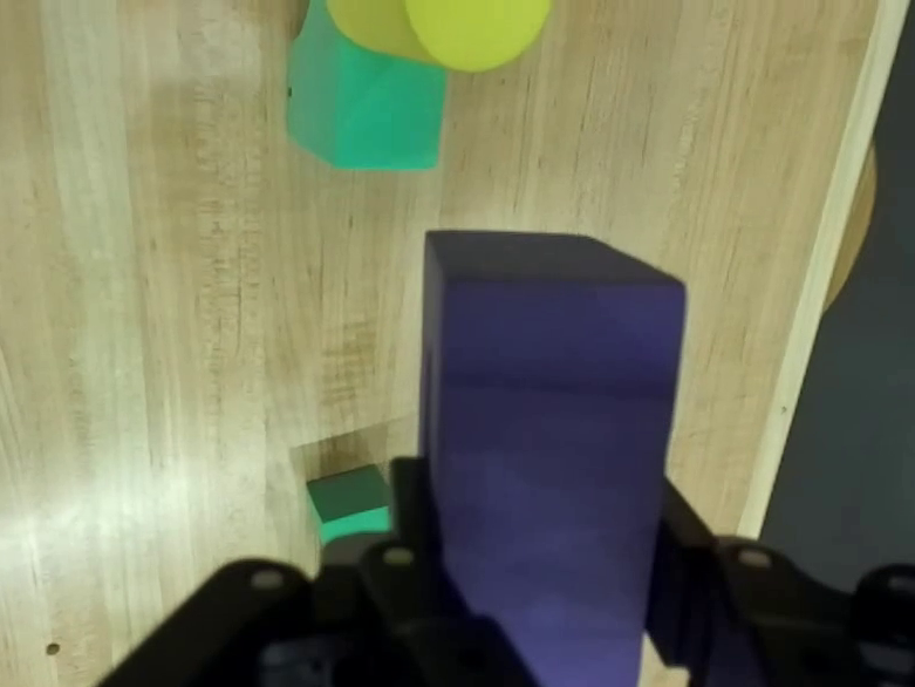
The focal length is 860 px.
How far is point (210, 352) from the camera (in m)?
0.384
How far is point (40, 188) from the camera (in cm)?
33.5
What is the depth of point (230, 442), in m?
0.406
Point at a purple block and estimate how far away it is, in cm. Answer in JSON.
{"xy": [555, 386], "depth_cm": 13.8}
